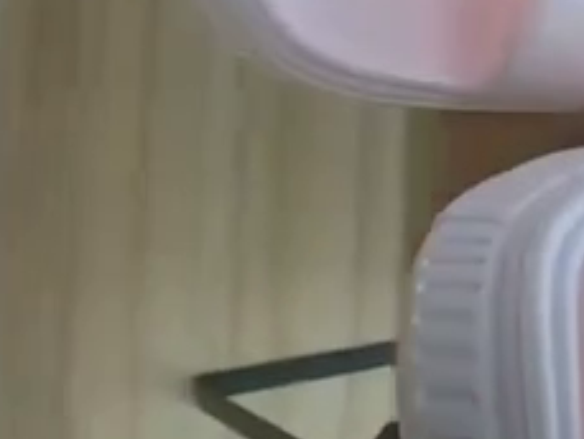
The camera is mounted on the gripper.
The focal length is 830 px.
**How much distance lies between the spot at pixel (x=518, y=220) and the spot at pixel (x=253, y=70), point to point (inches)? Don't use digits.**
ten inches

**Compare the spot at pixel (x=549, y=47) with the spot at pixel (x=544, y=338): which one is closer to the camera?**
the spot at pixel (x=544, y=338)

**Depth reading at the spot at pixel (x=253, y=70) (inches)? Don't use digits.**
thirteen inches

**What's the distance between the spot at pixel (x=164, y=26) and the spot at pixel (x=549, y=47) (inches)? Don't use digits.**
eight inches

